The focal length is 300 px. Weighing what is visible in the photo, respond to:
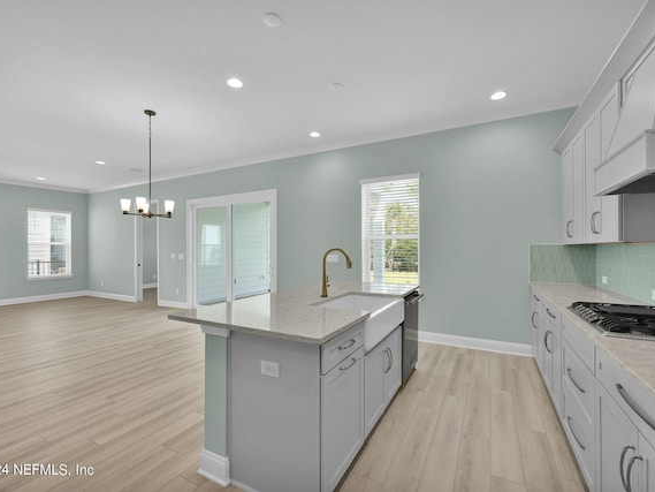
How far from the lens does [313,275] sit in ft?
15.7

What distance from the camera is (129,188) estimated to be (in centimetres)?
750

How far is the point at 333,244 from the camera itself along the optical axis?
460 centimetres

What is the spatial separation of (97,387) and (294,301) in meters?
2.22

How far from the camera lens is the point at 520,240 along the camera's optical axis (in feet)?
11.2

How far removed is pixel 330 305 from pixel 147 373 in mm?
2166

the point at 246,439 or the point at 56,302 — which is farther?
the point at 56,302

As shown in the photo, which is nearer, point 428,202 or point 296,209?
point 428,202

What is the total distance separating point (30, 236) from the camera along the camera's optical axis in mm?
7457

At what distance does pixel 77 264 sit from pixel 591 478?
10.5m

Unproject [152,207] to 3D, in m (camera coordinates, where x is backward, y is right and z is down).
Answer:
(-7.66, -4.38, -0.95)

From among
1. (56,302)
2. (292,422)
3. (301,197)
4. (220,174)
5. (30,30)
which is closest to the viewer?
(292,422)

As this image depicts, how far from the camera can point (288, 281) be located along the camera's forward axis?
502 centimetres

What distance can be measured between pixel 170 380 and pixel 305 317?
7.08 ft

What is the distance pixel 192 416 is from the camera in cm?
236

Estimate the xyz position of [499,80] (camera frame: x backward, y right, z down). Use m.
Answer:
(-2.83, 1.64, -1.58)

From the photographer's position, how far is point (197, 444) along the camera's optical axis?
6.64 ft

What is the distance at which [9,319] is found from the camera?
5623 millimetres

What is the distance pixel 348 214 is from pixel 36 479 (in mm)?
3797

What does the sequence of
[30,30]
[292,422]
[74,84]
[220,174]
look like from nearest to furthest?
[292,422]
[30,30]
[74,84]
[220,174]

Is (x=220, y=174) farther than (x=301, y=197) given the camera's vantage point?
Yes

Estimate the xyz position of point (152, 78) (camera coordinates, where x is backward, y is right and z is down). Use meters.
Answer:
(-2.87, -1.64, -1.57)

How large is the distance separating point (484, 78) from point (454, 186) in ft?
4.18
